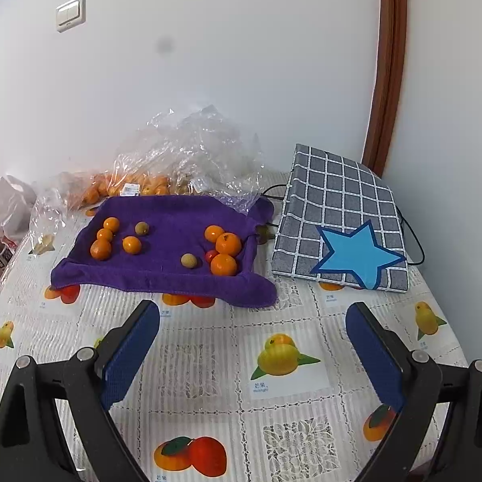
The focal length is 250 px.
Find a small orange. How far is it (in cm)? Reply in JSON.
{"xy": [222, 266], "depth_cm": 36.2}
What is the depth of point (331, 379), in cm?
25.8
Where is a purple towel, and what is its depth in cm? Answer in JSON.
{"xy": [177, 219], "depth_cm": 48.4}
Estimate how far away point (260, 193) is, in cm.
45.7
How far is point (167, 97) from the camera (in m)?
0.506
